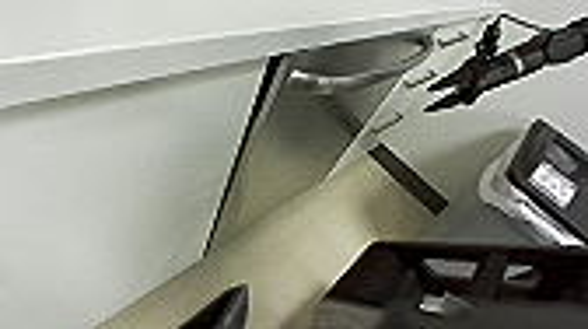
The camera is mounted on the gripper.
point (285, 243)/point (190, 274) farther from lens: point (285, 243)
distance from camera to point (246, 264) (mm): 1122
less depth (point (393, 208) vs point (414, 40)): point (414, 40)
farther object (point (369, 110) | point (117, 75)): point (369, 110)
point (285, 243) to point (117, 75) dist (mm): 1028
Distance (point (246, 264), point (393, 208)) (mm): 811
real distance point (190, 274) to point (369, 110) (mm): 787
